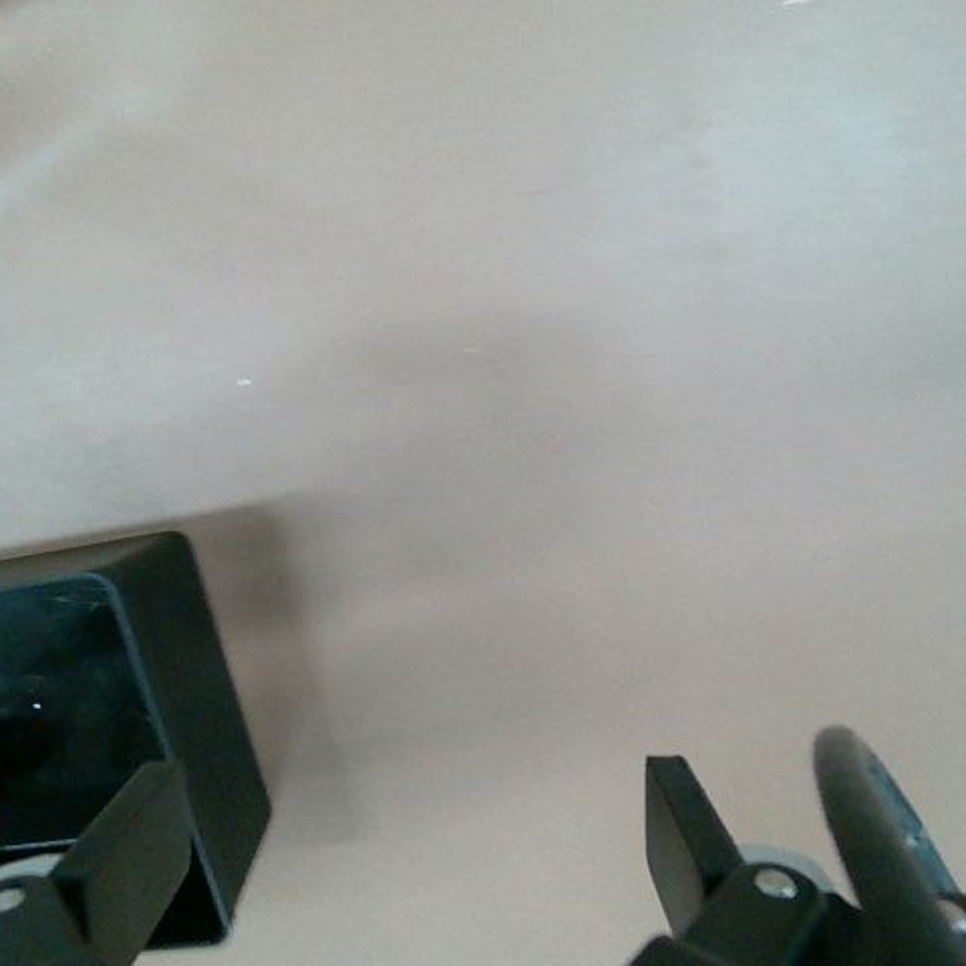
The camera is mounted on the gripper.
<question>The box seen at x=194, y=705 — how far ahead of the fingertips along the approach axis (centimeters)? A rough figure will do.</question>
<answer>29 centimeters</answer>
<question>L/R offset to the box seen at x=194, y=705 from the tips (centimeters)? A rough figure will do.</question>
<answer>left: 15 centimeters</answer>
